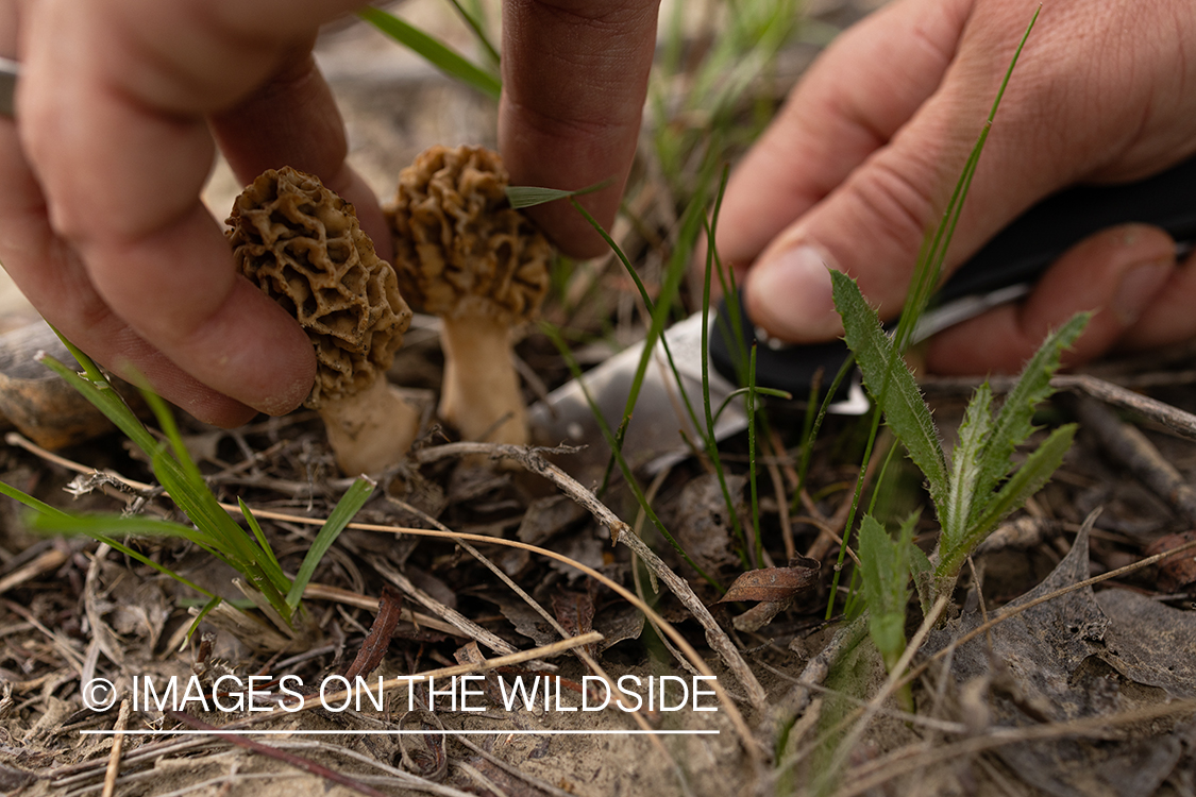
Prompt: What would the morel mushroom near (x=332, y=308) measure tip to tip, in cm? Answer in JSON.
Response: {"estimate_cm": 6.2}

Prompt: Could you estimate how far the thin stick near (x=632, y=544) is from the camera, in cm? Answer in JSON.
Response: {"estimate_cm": 16.4}

